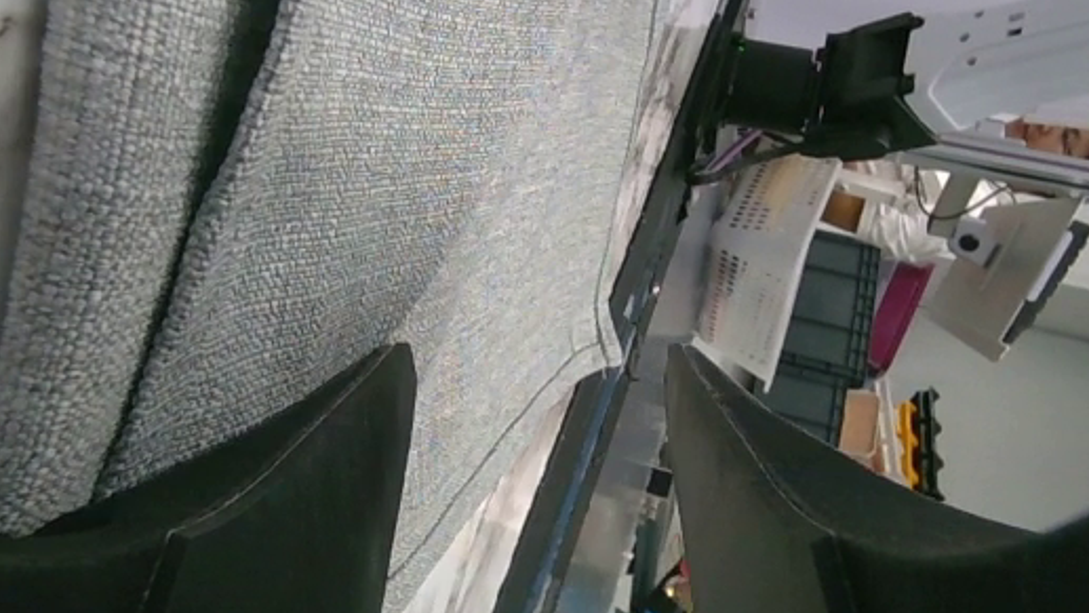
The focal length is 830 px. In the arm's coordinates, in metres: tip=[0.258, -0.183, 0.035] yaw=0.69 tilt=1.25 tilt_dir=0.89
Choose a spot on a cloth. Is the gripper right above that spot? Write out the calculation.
Cloth: pixel (413, 180)
Where the gripper would land: (399, 330)
Gap right in the picture ≈ 0.009 m
Gap up in the picture ≈ 0.029 m
Picture right, in the arm's axes = (cos(yaw), sin(yaw)) = (cos(0.69), sin(0.69)) = (0.771, 0.637)
Picture up, in the arm's axes = (-sin(yaw), cos(yaw)) = (-0.637, 0.771)
Move = gap right × picture right + gap up × picture up = 0.009 × (0.771, 0.637) + 0.029 × (-0.637, 0.771) = (-0.012, 0.028) m
New position = tip + move = (0.258, -0.183) + (-0.012, 0.028) = (0.246, -0.155) m
Length of the move = √((-0.012)² + 0.028²) = 0.030 m
Lined up (within 0.02 m)? 0.030 ≥ 0.02, so no
